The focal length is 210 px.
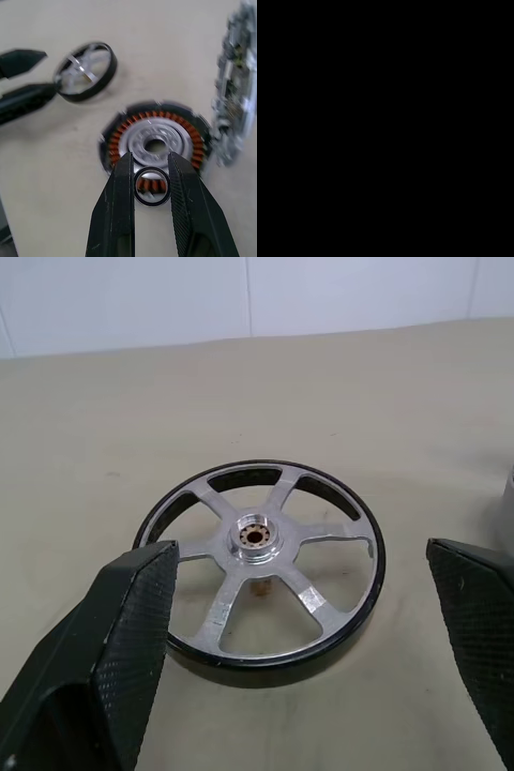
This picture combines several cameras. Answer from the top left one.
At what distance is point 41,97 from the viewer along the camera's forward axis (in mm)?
195

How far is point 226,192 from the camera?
151mm

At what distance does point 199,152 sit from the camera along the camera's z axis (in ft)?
0.513

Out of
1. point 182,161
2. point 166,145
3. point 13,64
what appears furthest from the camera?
point 13,64

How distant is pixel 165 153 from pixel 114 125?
0.167ft

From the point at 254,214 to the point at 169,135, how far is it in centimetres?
7.8

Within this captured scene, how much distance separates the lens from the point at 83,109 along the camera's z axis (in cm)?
23.5

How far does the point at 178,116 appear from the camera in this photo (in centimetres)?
18.0

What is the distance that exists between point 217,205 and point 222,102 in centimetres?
9.5

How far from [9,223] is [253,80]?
19.2 cm

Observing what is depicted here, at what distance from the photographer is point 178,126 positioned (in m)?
0.171

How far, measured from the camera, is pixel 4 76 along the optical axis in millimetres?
232

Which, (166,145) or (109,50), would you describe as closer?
(166,145)

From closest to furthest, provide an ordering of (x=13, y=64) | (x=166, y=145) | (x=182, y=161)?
(x=182, y=161)
(x=166, y=145)
(x=13, y=64)

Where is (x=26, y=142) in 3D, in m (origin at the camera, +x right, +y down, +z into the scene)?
(-0.105, 0.015, 0.215)

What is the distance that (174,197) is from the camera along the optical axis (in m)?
0.079

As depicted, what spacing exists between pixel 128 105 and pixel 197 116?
78 millimetres

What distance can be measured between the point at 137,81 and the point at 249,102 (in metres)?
0.164

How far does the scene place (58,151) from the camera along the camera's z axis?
0.201 meters

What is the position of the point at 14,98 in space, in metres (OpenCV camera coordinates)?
(-0.100, -0.027, 0.185)

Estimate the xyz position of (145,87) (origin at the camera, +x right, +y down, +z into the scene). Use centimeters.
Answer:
(2.0, -4.7, 24.0)

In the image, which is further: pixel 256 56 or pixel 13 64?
pixel 13 64
